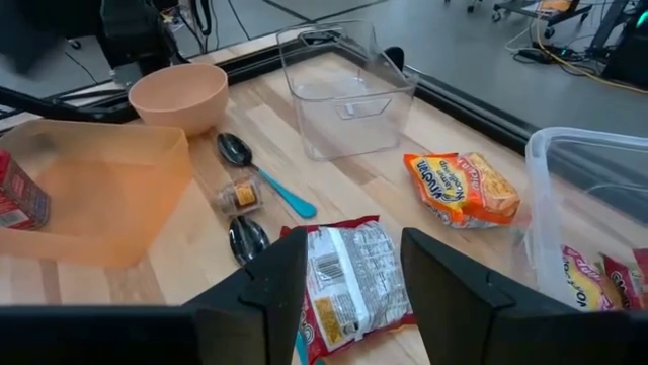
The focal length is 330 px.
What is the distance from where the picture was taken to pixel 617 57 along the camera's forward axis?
7.510 ft

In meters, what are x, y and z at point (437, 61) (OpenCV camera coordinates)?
(0.947, -1.017, 2.717)

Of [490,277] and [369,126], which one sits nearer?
[490,277]

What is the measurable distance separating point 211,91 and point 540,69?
9.289ft

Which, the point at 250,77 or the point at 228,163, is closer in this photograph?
the point at 228,163

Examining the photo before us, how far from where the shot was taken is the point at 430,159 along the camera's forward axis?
1.384 feet

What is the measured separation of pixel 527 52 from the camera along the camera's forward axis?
8.843 ft

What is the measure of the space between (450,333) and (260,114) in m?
0.551

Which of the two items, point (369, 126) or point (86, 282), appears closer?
point (86, 282)

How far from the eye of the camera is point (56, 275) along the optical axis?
367 millimetres

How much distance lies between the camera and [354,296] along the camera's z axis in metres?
0.294

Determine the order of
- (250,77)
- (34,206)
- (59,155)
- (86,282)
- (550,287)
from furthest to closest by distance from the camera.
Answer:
(250,77), (59,155), (34,206), (86,282), (550,287)

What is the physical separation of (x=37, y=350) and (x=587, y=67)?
331.5cm

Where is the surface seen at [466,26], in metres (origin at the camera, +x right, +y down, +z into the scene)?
(1.397, -1.539, 3.202)

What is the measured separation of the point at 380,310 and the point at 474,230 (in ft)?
0.558

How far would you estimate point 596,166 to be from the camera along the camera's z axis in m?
0.279

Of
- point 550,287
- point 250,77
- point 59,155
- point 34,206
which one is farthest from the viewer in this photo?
point 250,77

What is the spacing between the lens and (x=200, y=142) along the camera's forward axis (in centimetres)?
53.0

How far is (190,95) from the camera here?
0.573 metres

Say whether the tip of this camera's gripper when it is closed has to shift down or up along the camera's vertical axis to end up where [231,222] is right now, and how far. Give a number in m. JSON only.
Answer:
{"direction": "down", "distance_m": 0.025}

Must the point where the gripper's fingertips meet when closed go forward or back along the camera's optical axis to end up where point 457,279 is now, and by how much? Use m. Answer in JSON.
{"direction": "back", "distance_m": 0.039}

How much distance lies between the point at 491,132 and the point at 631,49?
8.609ft

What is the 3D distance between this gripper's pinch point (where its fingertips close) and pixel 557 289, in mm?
143

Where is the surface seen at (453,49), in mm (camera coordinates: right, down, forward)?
(1129, -1176, 2856)

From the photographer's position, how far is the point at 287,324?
0.077 metres

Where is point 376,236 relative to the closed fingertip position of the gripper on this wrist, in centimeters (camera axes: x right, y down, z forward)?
(4.3, 3.5, 22.7)

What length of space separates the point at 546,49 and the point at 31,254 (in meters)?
3.372
